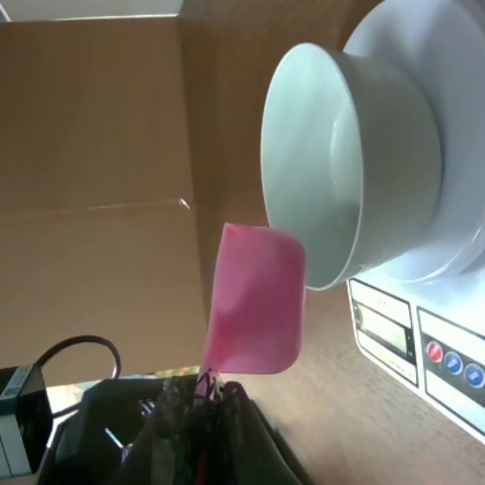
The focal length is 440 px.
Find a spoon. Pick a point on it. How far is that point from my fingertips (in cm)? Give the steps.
Where the fingertips would meet: at (212, 402), depth ~ 9.5 cm
Spoon: at (256, 303), depth ~ 11.0 cm
Forward = object depth - fingertip depth = 11.0 - 9.5 = 1.5 cm
Right of the fingertips ~ 1.1 cm
Down from the fingertips ~ -1.9 cm
Total distance = sqrt(forward**2 + right**2 + down**2) = sqrt(1.5**2 + 1.1**2 + (-1.9)**2) = 2.7 cm
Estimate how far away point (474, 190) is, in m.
0.174
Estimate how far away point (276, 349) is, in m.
0.108
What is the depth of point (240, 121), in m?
0.603
